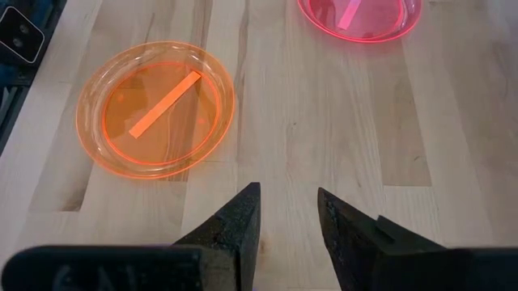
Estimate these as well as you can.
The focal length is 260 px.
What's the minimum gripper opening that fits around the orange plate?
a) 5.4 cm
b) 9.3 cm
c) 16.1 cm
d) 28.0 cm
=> c)
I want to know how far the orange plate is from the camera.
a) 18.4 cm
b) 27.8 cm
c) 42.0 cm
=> b)
